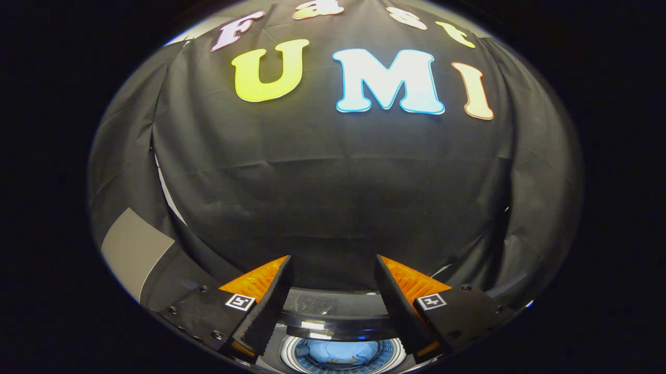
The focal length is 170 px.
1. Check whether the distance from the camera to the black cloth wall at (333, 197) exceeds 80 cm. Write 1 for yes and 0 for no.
0
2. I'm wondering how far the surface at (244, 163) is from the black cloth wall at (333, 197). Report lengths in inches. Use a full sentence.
A string stretched from the black cloth wall at (333, 197) to the surface at (244, 163) would measure 14.7 in.
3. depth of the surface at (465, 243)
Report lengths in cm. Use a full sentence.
Looking through the camera, the surface at (465, 243) is about 64.3 cm away.
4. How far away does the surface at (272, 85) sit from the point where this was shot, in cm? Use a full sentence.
The depth of the surface at (272, 85) is 44.3 cm.
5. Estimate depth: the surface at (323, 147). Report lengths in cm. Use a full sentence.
The range from the camera to the surface at (323, 147) is 53.1 cm.
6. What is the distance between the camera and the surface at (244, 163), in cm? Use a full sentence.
Along the camera's viewing axis, the surface at (244, 163) is 56.8 cm out.
